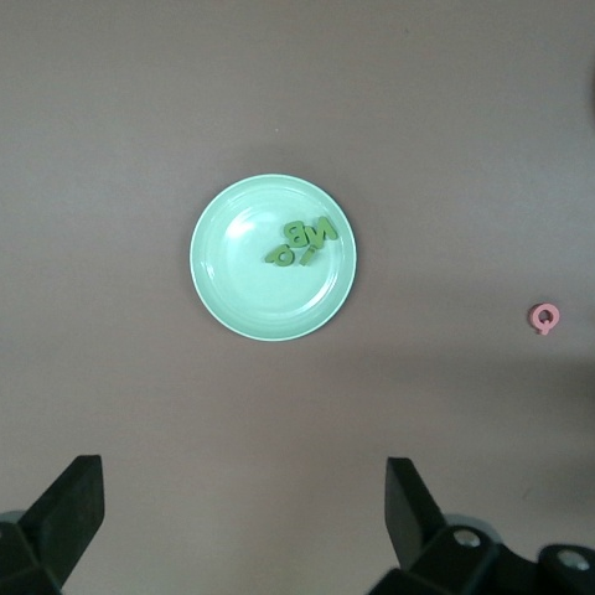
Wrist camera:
Along the direction of approach, how far does the plate located at (283, 298) lie ahead of the tips (inches)?
Answer:
approx. 17.4in
Which side would I find the plate located at (283, 298) on relative to my fingers, left or right?
Answer:
right
Need the vertical delta between the gripper's pointing axis and the plate located at (283, 298) in tool coordinates. (Unit: inches)
Answer:
1.2in up
